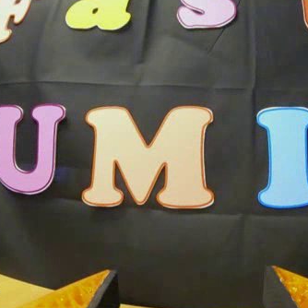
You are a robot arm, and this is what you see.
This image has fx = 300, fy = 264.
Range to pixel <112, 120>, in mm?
806
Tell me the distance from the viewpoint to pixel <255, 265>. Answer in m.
0.685
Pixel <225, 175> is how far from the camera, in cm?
72.8
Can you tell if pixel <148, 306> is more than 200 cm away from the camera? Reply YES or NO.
NO
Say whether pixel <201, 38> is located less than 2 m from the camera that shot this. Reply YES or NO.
YES
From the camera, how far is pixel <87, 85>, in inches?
33.0
